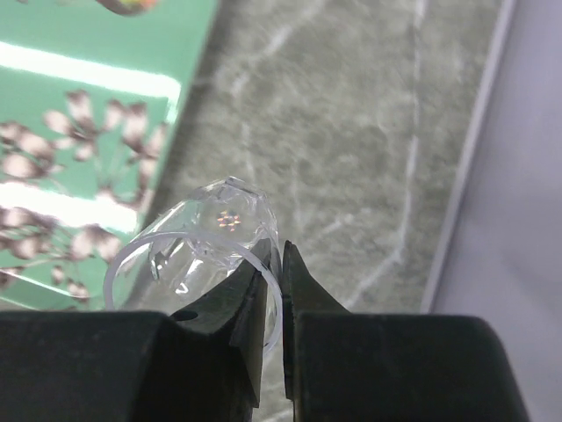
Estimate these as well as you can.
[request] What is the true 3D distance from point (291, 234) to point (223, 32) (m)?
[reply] Around 0.159 m.
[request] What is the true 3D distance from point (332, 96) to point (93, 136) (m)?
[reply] Around 0.181 m.
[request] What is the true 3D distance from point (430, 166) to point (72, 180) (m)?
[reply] Around 0.277 m.
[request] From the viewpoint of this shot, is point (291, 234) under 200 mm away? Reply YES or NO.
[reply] NO.
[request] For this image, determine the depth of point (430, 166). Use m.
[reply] Around 0.271 m.
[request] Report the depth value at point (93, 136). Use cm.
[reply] Around 25.6 cm.
